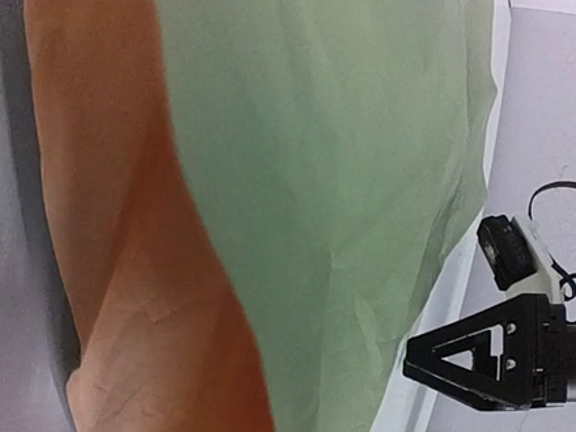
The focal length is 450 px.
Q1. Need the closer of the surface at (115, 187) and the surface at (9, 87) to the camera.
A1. Between the surface at (115, 187) and the surface at (9, 87), the one closer to the camera is the surface at (9, 87).

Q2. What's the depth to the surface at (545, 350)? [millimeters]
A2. From where the picture was taken, the surface at (545, 350) is about 219 mm away.

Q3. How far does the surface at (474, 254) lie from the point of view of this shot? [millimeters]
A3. The camera's distance to the surface at (474, 254) comes out to 623 mm.

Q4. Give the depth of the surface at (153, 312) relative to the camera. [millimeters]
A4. The surface at (153, 312) lies at roughly 100 mm from the camera.

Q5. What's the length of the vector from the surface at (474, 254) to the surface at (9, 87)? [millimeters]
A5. The vector from the surface at (474, 254) to the surface at (9, 87) has a length of 651 mm.

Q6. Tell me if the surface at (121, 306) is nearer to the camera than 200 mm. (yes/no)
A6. Yes.

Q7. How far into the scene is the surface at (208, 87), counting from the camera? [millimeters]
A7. The surface at (208, 87) has a depth from the camera of 107 mm.

